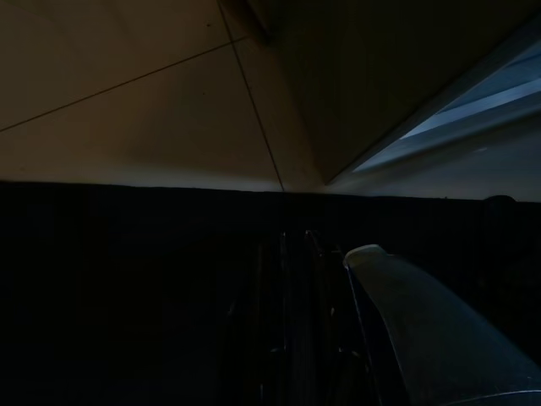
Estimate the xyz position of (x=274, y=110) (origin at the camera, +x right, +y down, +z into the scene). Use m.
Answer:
(-0.002, -0.177, 0.639)

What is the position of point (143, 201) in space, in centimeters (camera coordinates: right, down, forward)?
(-24.4, -0.4, 62.2)

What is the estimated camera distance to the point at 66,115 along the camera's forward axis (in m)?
0.67

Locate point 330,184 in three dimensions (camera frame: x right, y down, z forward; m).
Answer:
(0.096, -0.034, 0.593)

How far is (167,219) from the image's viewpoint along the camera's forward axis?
0.62 meters

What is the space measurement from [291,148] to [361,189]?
14.9cm

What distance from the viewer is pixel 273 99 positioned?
0.64 m

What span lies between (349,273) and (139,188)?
615 mm

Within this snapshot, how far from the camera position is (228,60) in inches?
25.53

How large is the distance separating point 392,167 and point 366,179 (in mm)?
50

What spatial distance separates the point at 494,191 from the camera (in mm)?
579

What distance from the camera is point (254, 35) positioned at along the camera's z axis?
661 mm

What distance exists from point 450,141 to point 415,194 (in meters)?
0.10

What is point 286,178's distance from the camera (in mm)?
630

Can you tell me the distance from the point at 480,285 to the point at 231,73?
0.59 metres

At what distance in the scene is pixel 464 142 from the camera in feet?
1.92

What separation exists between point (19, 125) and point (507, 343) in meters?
0.85

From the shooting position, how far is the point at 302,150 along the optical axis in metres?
0.63
